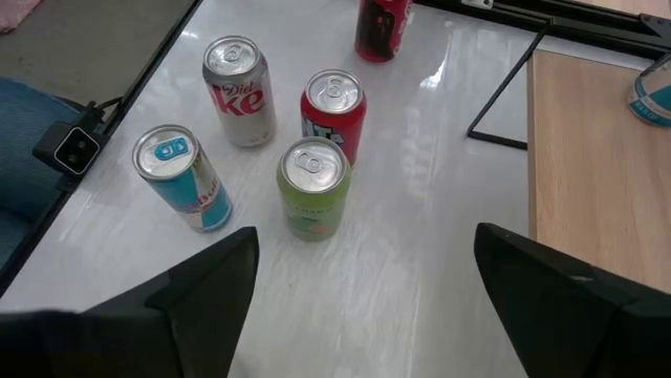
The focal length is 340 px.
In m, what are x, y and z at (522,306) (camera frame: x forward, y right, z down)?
(0.082, 0.046, 0.028)

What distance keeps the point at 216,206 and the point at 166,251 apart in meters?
0.091

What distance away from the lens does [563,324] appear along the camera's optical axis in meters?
0.069

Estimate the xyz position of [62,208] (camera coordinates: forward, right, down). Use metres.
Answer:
(0.384, -0.314, 0.022)

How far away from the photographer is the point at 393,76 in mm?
499

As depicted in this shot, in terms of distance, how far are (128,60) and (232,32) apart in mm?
1331

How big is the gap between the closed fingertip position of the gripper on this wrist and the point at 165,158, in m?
0.221

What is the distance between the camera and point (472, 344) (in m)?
0.353

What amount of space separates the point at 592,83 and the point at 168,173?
38.5 centimetres

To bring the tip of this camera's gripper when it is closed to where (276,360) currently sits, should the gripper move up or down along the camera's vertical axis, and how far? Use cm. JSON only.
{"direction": "down", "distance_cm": 15.2}

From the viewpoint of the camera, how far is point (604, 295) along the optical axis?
61 millimetres

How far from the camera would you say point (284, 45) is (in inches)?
20.13

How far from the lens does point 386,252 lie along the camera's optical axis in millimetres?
389

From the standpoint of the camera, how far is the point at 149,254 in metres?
0.371

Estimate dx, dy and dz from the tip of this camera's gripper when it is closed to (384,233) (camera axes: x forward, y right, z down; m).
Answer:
(0.289, 0.045, 0.033)

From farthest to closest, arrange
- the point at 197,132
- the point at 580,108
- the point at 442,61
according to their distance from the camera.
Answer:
the point at 442,61
the point at 197,132
the point at 580,108

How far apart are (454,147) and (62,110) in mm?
605

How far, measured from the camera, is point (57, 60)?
1.510m

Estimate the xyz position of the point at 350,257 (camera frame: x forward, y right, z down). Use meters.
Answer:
(0.384, 0.016, 0.077)

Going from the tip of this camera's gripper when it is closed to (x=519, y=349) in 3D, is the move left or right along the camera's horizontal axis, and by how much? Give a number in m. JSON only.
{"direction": "right", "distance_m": 0.035}

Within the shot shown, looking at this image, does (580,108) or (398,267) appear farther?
(398,267)

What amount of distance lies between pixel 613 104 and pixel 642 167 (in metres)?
0.064

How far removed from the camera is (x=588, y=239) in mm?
251

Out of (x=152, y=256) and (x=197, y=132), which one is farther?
(x=197, y=132)

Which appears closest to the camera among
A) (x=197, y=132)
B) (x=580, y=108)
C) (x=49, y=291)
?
(x=580, y=108)

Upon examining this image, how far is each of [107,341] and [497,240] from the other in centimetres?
8.9

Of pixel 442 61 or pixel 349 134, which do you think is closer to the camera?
pixel 349 134
